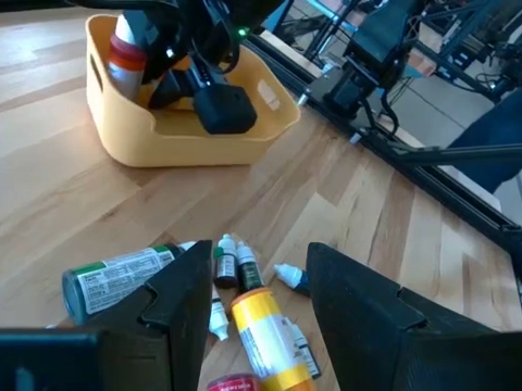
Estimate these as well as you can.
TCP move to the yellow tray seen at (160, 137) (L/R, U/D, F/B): left 8 centimeters; up 0 centimeters; forward 21 centimeters
